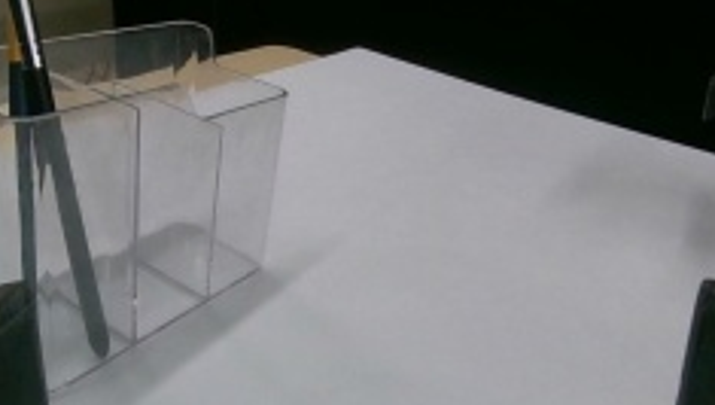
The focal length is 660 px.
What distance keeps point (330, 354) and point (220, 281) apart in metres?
0.057

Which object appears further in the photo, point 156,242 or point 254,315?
point 254,315

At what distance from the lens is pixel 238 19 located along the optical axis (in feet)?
5.123

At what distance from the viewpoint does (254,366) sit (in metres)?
0.246

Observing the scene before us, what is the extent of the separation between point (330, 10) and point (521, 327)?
4.035 feet

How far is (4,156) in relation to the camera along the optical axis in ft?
0.558

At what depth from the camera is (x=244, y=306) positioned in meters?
0.280

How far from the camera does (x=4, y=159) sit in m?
0.170

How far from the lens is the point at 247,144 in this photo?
25.9 cm

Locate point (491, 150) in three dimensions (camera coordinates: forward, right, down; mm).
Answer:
(510, 99, -38)

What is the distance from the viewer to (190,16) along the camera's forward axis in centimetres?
154.8

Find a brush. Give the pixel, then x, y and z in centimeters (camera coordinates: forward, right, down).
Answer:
(65, 181), at (18.4, -8.4, -0.6)

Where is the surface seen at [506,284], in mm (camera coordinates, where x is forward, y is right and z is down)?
(339, 74, 42)

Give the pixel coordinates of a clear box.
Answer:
(108, 187)

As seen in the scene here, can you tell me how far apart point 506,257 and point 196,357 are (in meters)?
0.189

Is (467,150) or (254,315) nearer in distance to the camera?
(254,315)

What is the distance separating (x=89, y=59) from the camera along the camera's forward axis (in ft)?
0.815

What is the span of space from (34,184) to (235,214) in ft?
0.336

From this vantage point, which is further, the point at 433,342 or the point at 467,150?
the point at 467,150
